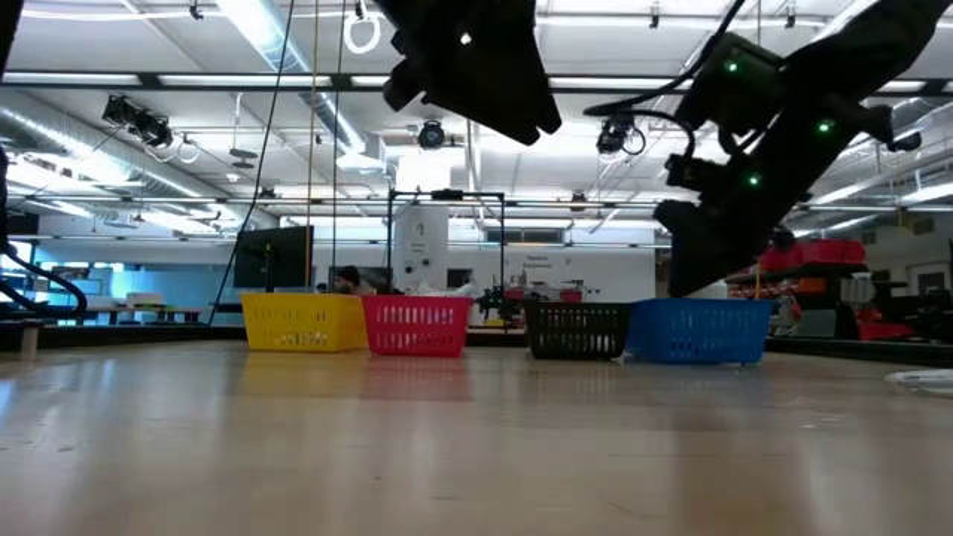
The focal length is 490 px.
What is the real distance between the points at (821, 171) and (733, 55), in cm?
11.7
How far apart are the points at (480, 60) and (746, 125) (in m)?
0.26
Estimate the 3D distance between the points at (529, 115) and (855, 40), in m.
0.27
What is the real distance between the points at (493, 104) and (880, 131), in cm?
29.9
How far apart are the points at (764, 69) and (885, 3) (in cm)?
10.0
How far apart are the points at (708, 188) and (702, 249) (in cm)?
8.6
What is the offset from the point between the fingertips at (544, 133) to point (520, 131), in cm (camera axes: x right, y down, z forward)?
-1.5, -0.3, 0.8
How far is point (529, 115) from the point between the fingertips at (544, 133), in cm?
2.6
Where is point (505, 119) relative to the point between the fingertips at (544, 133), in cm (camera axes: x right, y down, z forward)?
-2.5, -1.0, 0.5
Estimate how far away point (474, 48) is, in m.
0.25
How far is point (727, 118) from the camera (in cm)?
39.9
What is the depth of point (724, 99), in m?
0.39
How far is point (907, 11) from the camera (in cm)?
37.1
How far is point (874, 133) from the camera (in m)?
0.37
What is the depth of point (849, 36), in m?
0.36
